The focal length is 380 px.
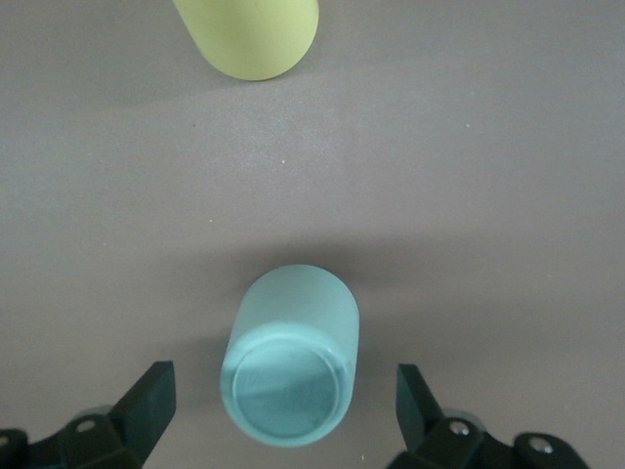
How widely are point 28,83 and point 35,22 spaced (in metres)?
0.035

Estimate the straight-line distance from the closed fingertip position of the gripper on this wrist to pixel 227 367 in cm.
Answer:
2.8

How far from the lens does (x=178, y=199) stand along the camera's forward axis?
0.231 meters

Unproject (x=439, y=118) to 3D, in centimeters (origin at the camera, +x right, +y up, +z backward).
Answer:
(7.4, 7.0, -22.3)

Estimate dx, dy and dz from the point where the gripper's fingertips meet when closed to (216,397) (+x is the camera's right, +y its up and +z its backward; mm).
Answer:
(-53, -45, -80)

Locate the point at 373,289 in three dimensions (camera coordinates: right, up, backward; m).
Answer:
(0.036, -0.033, -0.235)

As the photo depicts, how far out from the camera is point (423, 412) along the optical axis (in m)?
0.115

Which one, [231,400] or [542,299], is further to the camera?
[542,299]

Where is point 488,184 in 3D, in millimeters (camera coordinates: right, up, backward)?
(105, 31, -227)

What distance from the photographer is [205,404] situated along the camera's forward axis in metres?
0.244

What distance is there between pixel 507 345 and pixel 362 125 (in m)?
0.164

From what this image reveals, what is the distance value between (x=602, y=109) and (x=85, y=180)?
314 mm

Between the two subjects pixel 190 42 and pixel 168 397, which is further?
pixel 190 42

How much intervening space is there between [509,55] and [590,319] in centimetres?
16.9

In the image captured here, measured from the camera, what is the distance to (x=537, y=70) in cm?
22.0

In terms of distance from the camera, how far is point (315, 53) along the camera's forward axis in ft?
0.725

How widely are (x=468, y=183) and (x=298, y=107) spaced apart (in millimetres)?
111

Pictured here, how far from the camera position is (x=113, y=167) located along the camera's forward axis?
23.0 centimetres

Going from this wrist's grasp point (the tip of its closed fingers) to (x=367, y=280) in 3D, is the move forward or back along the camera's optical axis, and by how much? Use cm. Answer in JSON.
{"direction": "forward", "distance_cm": 7.0}

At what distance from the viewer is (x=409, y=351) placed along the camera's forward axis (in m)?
0.238

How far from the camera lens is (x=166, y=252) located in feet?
0.769

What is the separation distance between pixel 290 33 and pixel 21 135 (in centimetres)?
17.6

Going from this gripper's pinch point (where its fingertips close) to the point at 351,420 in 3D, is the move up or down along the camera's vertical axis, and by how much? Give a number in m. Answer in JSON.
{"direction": "down", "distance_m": 0.060}

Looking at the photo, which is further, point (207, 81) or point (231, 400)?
point (207, 81)

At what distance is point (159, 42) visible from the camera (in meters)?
0.222
